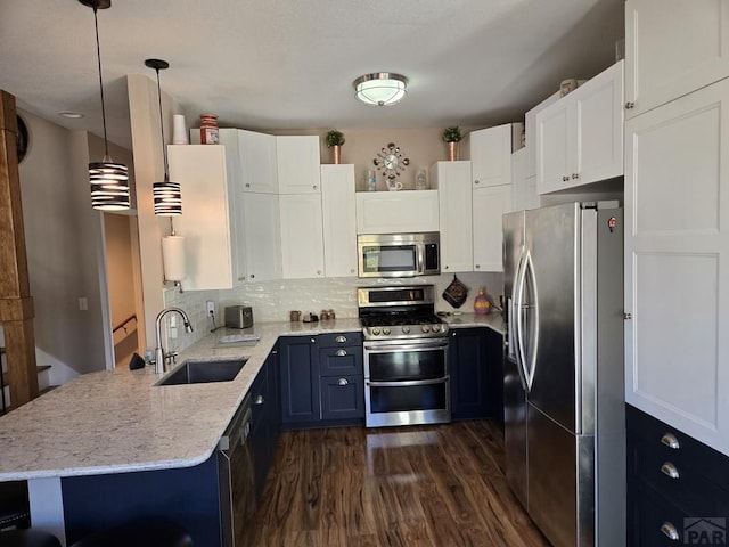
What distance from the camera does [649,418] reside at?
167cm

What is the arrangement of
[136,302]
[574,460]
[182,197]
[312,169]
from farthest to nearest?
[136,302]
[312,169]
[182,197]
[574,460]

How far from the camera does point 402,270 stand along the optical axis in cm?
393

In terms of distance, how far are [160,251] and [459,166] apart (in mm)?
2570

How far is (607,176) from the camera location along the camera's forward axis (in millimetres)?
1904

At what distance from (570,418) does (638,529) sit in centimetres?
48

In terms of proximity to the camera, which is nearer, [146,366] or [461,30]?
[461,30]

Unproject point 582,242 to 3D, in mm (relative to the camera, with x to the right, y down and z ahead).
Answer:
(956, -137, 1869)

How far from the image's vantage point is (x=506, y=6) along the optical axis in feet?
6.40

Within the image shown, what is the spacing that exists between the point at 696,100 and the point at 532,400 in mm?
1554

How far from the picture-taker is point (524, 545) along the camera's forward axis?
2.23m

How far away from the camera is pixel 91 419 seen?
1778 mm

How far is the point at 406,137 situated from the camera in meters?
4.15

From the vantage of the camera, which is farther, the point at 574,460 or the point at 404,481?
the point at 404,481

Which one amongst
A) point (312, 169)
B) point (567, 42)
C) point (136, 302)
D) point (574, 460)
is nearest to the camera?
point (574, 460)

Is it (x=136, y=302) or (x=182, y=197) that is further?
(x=136, y=302)

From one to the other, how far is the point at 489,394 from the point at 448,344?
1.92 feet

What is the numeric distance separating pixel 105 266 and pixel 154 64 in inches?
97.0

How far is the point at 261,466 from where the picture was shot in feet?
8.46

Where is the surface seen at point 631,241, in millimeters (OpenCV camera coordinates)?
(1096, -133, 1749)

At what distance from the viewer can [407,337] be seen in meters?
3.62

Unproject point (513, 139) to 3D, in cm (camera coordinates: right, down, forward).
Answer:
(125, -113, 359)

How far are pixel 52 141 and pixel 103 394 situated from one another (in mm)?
2812
